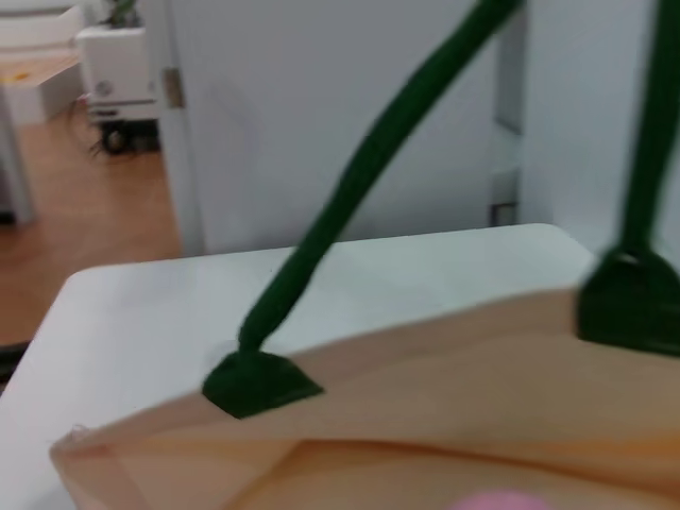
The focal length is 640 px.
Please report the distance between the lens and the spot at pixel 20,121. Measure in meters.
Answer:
4.330 meters.
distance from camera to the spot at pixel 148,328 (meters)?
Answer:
0.651 meters.
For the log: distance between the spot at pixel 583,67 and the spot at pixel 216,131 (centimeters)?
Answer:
44.7 centimeters.
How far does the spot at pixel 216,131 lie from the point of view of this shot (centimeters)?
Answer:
80.1 centimeters.
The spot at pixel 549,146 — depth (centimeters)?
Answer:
87.5 centimeters.
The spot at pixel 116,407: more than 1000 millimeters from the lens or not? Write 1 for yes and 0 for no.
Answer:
0
